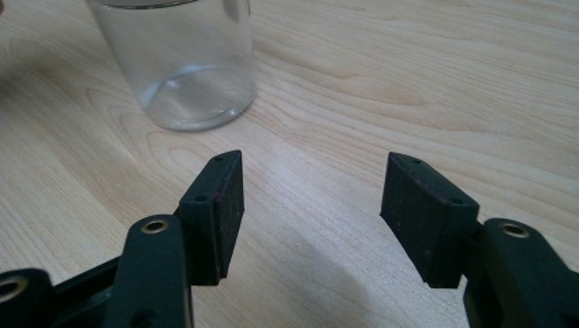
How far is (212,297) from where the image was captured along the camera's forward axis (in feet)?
0.399

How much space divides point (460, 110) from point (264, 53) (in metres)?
0.148

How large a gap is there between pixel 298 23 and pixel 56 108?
0.200 m

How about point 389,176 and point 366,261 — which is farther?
point 366,261

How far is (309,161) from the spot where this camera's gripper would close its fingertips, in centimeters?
5.4

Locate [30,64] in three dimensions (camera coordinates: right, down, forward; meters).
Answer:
(-0.207, -0.079, 0.237)

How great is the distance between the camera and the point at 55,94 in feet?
0.692

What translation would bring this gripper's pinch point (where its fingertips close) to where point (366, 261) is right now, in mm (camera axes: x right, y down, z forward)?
(25, 36, 17)

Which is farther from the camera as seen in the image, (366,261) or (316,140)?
(316,140)

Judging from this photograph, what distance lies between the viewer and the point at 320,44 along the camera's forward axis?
0.244 metres

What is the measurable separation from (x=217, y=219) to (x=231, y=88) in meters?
0.117

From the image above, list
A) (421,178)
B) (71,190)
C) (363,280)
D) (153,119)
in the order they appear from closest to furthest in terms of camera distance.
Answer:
(421,178)
(363,280)
(71,190)
(153,119)

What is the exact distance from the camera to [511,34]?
0.247m

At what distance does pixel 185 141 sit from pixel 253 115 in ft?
0.148

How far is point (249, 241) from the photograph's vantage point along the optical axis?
5.40 inches

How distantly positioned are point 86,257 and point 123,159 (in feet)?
0.193

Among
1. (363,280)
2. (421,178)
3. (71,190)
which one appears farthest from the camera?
(71,190)

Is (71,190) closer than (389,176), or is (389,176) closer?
(389,176)

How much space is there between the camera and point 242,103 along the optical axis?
0.617ft

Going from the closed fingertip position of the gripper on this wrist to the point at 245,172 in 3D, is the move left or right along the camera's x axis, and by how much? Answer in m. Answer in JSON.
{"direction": "left", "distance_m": 0.033}

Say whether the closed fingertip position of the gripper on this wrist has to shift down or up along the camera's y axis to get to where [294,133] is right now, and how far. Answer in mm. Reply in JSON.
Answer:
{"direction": "up", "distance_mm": 25}

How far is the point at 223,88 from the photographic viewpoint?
16.9cm

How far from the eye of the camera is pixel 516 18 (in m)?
0.263

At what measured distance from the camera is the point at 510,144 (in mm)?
171

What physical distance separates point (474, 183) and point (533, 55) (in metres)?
0.150

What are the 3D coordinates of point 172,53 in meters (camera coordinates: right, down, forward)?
(-0.057, -0.054, 0.145)

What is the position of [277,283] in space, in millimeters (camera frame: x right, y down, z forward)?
(-5, 50, 125)
